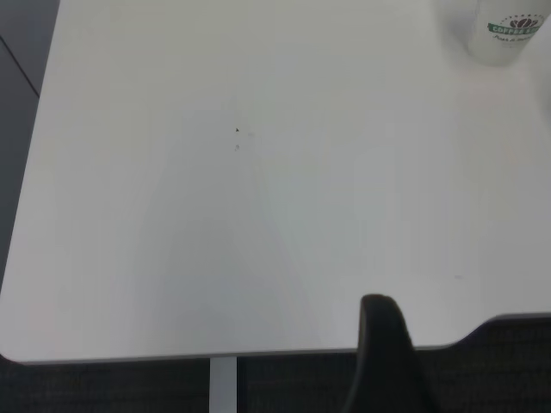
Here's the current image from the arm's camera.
Let me know the depth of the spot at pixel column 308, row 120. (in millimetres) Digits only.
572
Of the spot at pixel column 426, row 37 and the spot at pixel column 345, row 268, which is a longer way from the camera?
spot at pixel column 426, row 37
Need depth of the spot at pixel column 162, row 217 from the camera. (in millimetres) Digits only.
523
What's the length of the vector from the spot at pixel column 308, row 120 to the spot at pixel column 426, row 37? (in millimetres) Digits only.
182
I need to know if the spot at pixel column 323, row 182 is closer than 1000 mm to the camera.
Yes
The spot at pixel column 162, row 217 is how far from the spot at pixel column 345, row 268? (in millimetres) Digits only.
187
distance from camera to the spot at pixel column 215, row 378? (in millimetres) Digits only.
1307
